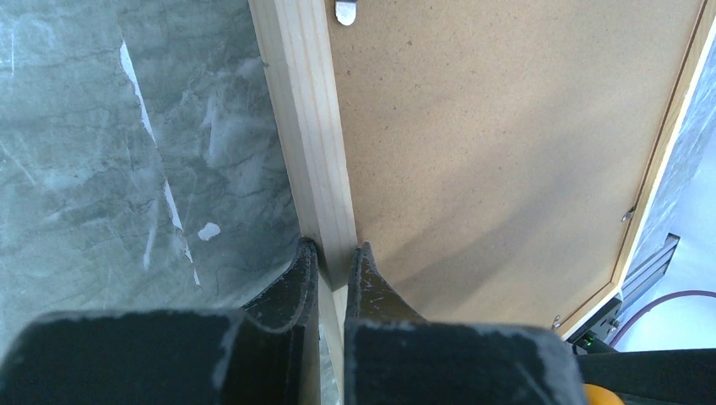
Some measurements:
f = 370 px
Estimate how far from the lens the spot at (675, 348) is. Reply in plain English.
It's 606mm away.

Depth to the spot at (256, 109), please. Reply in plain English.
The depth is 120mm.

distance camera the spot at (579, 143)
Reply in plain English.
Depth: 233mm.

